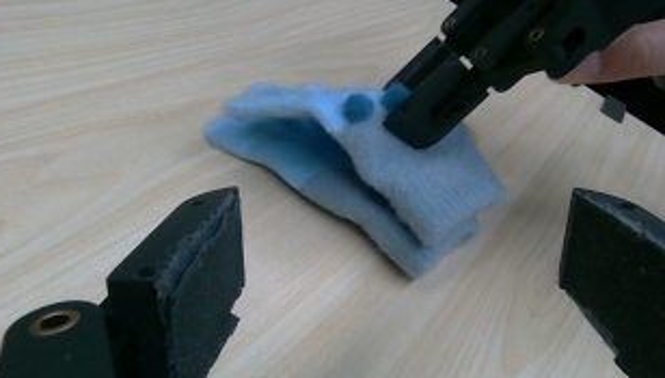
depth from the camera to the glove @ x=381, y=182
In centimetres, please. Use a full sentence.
The camera is separated from the glove @ x=381, y=182 by 18.6cm.
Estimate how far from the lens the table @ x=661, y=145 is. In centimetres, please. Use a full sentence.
Looking through the camera, the table @ x=661, y=145 is about 39.7cm away.
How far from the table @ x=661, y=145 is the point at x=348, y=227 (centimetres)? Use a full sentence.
Taking depth into account, the point at x=348, y=227 and the table @ x=661, y=145 are 34.6cm apart.
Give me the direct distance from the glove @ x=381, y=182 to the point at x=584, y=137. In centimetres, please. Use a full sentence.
The straight-line distance between the glove @ x=381, y=182 and the point at x=584, y=137 is 25.2cm.
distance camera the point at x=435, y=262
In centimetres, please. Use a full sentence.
The point at x=435, y=262 sits 19.5cm from the camera.
